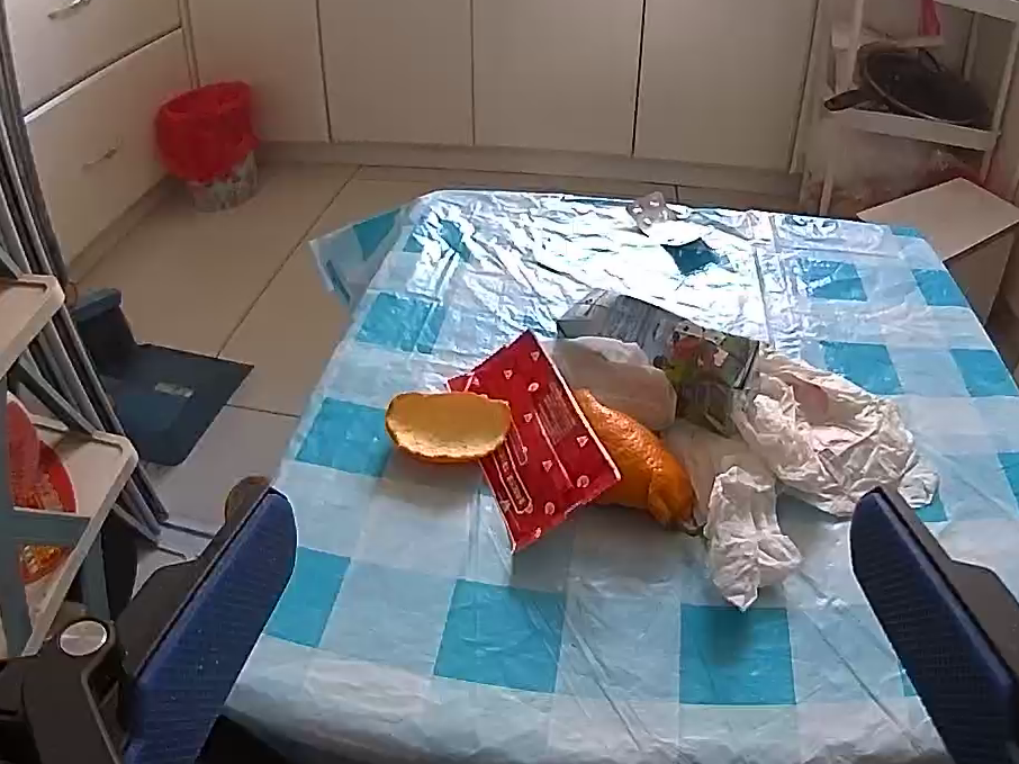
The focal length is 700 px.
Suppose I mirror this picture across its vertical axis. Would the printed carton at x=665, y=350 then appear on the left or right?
left
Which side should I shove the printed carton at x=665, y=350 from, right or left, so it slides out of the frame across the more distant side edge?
right
